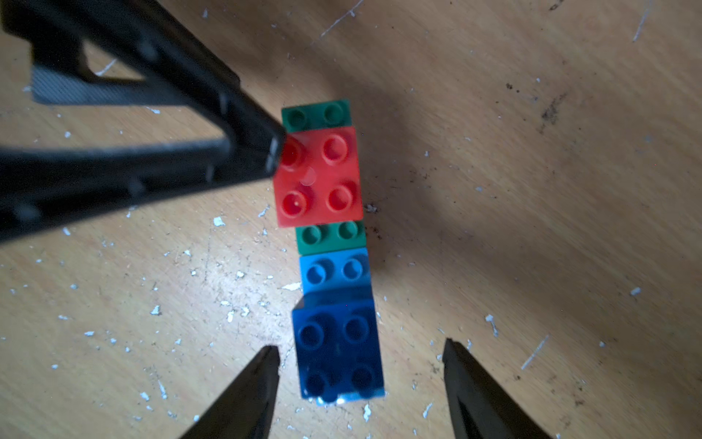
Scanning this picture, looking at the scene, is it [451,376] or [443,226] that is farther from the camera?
[443,226]

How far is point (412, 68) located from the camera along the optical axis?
186 mm

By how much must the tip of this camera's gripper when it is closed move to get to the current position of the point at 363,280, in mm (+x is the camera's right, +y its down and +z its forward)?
(4, -25, 14)

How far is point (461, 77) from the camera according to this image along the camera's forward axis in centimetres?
18.5

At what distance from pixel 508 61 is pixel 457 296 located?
0.17 m

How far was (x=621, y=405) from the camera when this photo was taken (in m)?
0.18

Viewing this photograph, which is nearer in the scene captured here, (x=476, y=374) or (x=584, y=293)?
(x=476, y=374)

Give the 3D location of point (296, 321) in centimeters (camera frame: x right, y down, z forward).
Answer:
(-2.2, 3.8, 9.7)

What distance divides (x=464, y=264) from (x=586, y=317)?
9.7 centimetres

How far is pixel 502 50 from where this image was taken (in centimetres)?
18.5

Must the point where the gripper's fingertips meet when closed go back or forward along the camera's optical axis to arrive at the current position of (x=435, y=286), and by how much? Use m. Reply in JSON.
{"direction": "forward", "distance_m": 0.088}

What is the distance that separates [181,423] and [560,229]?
0.32 m

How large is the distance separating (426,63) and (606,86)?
0.448 feet

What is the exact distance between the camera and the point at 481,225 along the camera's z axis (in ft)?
0.60

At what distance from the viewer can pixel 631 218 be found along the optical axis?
18.3cm

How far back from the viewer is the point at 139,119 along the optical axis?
189 mm

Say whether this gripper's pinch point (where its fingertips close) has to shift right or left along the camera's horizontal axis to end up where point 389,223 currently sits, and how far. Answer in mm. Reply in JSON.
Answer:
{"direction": "right", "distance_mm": 27}

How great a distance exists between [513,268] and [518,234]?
0.079 ft

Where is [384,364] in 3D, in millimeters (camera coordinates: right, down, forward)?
(24, 102, 184)

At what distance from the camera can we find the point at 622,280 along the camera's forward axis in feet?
0.60

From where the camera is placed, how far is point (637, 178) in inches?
7.20

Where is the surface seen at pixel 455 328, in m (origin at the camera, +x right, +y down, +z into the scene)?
(0.076, 0.076, 0.183)

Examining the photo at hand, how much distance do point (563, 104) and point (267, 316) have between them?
268 mm

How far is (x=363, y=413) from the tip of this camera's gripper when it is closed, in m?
0.12
